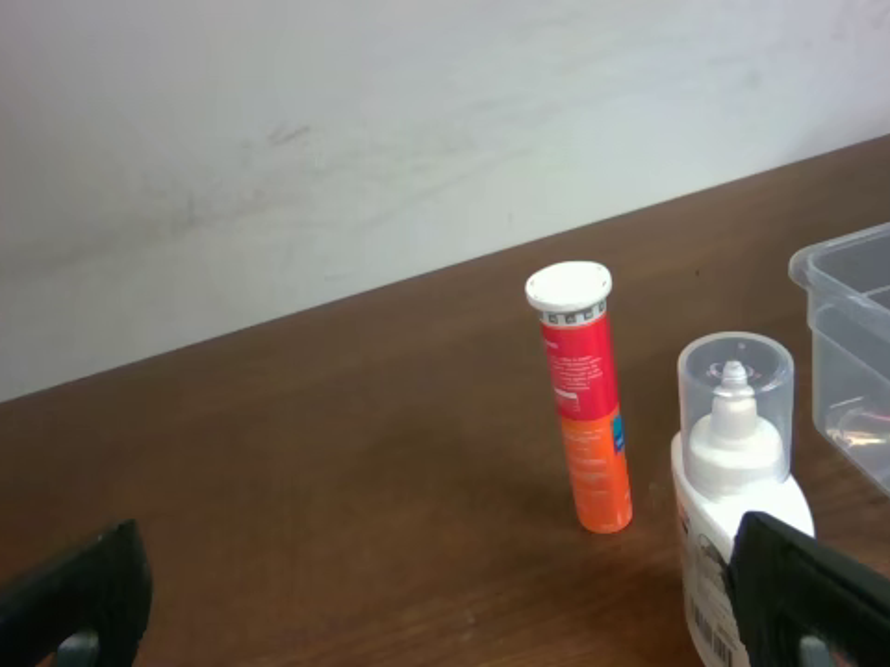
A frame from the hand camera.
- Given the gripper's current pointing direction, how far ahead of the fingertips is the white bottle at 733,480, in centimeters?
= 7.2
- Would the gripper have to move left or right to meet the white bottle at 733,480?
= right
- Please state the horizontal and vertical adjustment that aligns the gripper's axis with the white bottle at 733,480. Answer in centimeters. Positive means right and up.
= (8.7, -4.7)
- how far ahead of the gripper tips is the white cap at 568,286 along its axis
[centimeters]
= 15.4
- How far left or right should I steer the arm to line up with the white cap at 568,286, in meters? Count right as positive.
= 0.049
